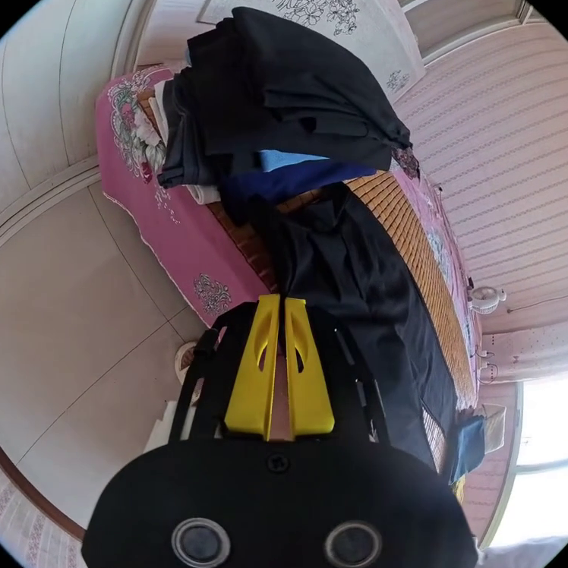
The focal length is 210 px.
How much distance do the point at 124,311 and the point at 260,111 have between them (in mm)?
792

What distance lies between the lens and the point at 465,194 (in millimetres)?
1418

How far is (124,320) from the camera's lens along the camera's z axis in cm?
65.9

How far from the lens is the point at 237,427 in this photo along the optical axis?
57 millimetres

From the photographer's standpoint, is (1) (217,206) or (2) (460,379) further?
(2) (460,379)

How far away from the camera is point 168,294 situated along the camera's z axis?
0.774 metres

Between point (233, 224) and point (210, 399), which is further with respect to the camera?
point (233, 224)

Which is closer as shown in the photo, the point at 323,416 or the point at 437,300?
the point at 323,416

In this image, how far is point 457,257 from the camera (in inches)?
53.66

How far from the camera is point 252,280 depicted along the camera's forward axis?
0.322m

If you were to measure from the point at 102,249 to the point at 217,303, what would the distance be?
627 millimetres

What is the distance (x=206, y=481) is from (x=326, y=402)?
0.044m

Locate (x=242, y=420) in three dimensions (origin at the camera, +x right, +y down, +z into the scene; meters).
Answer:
(-0.013, 0.043, 0.059)

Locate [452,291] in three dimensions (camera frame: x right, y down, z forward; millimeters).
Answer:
(950, 33, 990)

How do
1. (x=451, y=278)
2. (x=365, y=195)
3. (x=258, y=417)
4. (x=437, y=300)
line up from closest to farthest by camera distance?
1. (x=258, y=417)
2. (x=365, y=195)
3. (x=437, y=300)
4. (x=451, y=278)

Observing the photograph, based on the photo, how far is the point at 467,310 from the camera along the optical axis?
1201 mm

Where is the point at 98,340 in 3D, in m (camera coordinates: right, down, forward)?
(-0.672, 0.193, 0.584)

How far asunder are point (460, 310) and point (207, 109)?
151.2cm

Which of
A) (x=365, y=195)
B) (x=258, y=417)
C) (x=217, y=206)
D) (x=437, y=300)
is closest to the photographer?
(x=258, y=417)

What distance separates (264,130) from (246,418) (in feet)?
0.852

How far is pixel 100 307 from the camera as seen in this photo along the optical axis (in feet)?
2.024

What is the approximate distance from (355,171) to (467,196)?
6.376ft

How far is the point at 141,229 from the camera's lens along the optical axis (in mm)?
583
